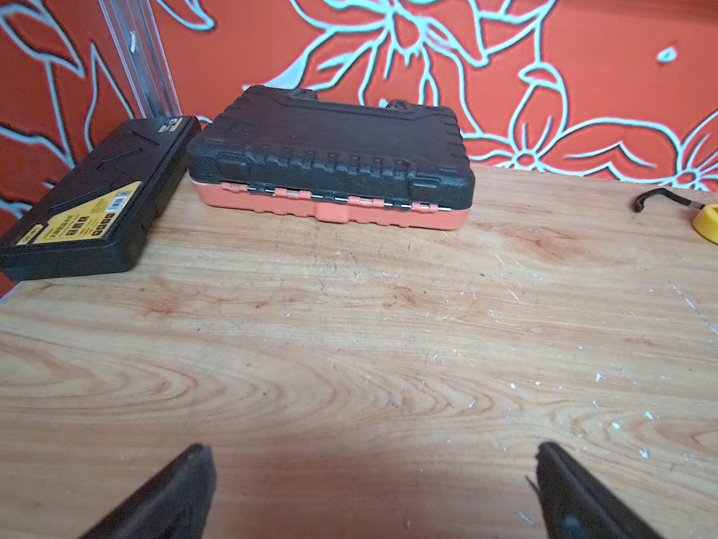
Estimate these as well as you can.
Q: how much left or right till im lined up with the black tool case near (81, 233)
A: My estimate is 22.3cm left.
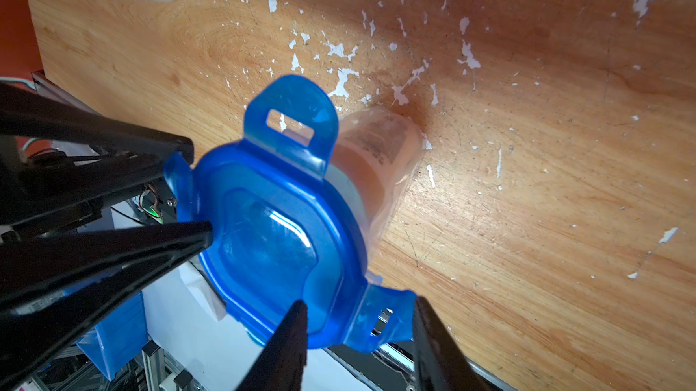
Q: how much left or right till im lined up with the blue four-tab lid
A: My estimate is 3.0cm left.
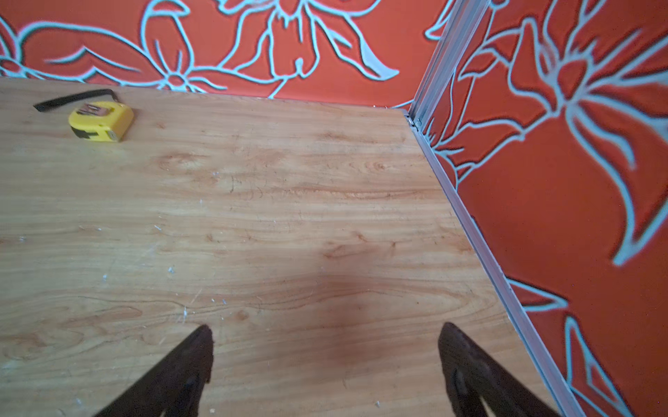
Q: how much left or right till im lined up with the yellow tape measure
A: My estimate is 27.9cm left.
